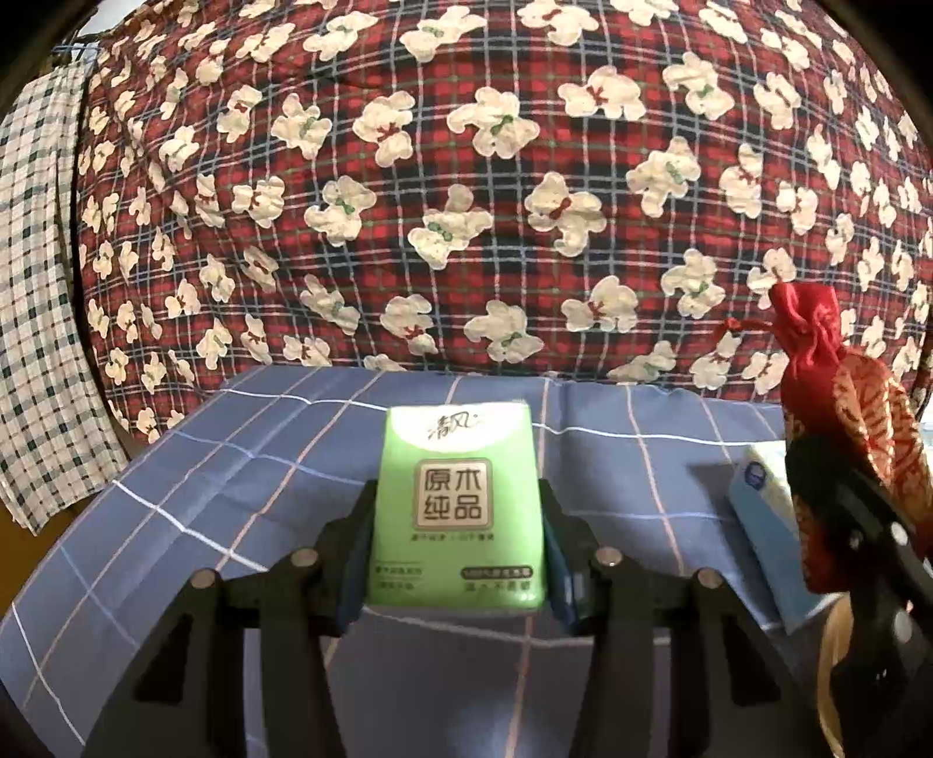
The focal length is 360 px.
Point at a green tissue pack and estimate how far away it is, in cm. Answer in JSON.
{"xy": [458, 535], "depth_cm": 9.1}
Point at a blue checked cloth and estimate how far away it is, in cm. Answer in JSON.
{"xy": [244, 483], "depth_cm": 23.4}
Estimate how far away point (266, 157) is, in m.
0.272
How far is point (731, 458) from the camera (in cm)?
24.5
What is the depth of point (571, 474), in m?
0.244
